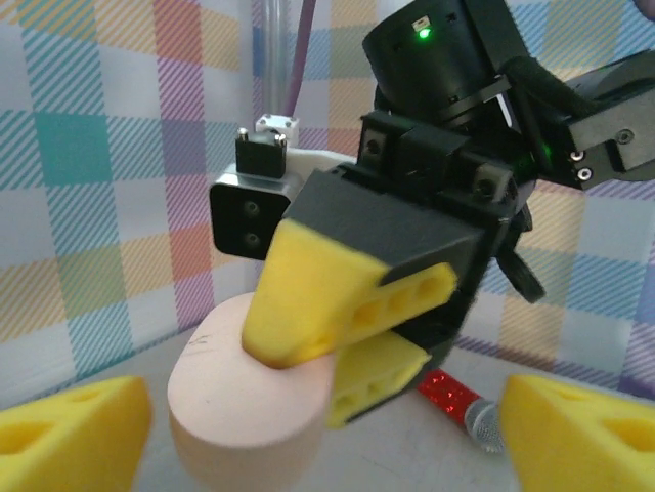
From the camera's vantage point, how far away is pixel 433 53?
19.1 centimetres

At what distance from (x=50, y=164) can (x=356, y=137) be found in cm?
48.5

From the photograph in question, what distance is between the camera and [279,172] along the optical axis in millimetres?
184

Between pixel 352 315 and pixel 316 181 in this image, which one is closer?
pixel 352 315

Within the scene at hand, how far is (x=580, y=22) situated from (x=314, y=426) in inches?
26.48

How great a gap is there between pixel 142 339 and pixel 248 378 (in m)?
0.61

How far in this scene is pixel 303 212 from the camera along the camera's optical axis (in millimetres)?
115

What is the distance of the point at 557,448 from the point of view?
72 mm

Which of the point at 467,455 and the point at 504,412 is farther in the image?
the point at 467,455

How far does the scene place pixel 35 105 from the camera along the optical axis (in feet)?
1.52

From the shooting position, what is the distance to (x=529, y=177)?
0.21 metres

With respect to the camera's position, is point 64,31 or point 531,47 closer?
point 64,31

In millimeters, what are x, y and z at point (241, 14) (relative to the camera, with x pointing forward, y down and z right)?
(717, -417, -145)

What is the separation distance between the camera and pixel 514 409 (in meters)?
0.09

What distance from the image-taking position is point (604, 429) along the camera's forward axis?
0.214ft

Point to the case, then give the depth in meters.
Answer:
(241, 410), 0.093 meters

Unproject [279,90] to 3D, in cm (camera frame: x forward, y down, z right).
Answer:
(79.1, -30.9, -8.2)

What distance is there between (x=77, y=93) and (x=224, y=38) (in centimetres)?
29.1
